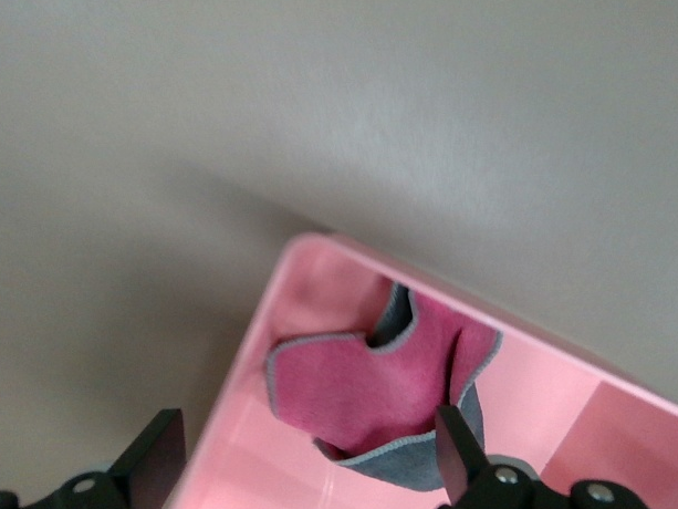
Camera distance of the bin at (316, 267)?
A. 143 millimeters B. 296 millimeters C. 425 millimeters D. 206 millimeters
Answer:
B
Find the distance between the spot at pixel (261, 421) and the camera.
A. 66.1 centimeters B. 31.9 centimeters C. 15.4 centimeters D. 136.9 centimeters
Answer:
B
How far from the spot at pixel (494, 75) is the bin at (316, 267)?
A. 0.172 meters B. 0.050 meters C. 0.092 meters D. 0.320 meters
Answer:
A
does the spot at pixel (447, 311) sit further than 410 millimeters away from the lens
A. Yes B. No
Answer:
B
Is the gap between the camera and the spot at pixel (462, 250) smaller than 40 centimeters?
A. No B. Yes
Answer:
B
